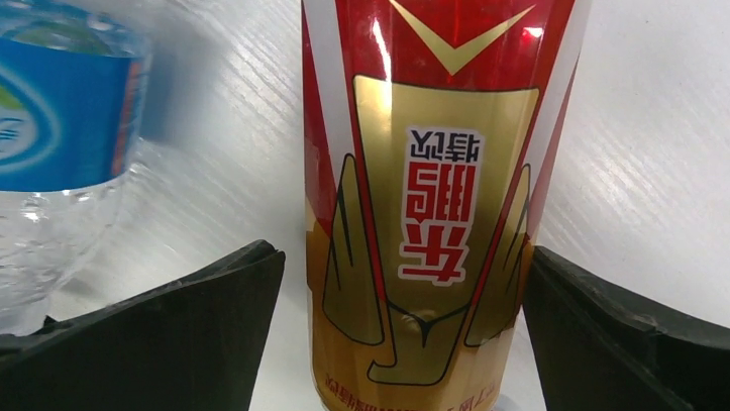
how far forward along the tool axis is the blue label @ (64, 61) relative to the finger tips
1.5 centimeters
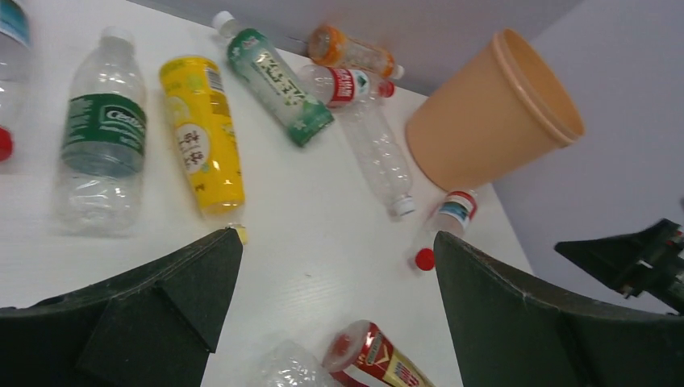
how far forward along the tool axis is the yellow bottle @ (198, 110) relative to the finger tips
A) 14.1 centimeters
B) 22.2 centimeters
B
